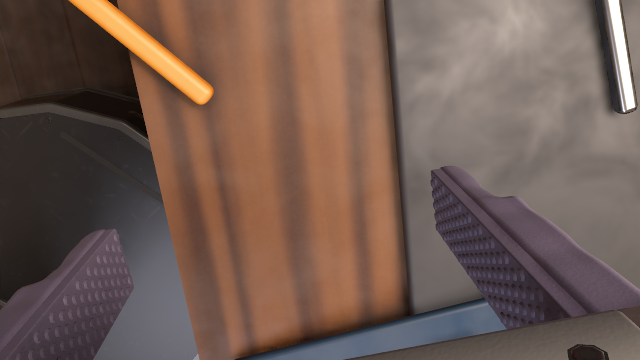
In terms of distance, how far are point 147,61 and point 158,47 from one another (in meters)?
0.01

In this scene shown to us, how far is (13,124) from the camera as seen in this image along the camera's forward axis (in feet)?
2.67

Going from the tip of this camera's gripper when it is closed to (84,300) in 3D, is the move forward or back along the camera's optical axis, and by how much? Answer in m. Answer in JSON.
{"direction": "back", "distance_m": 0.037}

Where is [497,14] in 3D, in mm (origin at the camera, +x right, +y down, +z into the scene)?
(108, -101, 315)

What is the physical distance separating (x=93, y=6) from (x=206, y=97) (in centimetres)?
8.1

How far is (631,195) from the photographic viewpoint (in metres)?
0.35

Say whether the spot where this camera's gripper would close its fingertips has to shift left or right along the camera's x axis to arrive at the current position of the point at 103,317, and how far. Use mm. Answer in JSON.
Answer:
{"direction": "left", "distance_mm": 52}

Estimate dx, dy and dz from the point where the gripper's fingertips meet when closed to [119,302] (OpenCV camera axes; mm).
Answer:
(-52, 23, -13)

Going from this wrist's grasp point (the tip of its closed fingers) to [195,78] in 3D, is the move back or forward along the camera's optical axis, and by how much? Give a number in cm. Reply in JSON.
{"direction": "forward", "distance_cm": 13.3}

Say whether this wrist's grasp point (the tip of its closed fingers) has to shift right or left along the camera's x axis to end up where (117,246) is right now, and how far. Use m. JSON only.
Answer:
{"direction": "left", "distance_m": 0.056}

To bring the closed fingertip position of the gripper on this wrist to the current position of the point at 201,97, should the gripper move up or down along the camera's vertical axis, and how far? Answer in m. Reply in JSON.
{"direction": "up", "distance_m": 0.068}

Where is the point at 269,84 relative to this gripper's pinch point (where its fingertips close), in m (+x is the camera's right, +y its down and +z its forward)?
(-0.018, -0.079, 0.148)

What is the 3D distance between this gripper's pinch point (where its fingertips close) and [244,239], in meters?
0.18

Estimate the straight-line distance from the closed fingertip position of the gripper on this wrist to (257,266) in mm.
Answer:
193

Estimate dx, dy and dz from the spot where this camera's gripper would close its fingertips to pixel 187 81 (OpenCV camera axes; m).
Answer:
(-0.066, -0.078, 0.131)

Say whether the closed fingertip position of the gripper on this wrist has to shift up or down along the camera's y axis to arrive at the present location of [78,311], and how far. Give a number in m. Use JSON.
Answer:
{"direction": "down", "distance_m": 0.019}

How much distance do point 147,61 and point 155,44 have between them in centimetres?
1.1

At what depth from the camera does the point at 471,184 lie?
0.16 metres

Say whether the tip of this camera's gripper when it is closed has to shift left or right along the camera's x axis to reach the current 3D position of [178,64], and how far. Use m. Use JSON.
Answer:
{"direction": "left", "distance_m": 0.071}

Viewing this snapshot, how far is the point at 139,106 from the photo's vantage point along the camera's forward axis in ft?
3.13
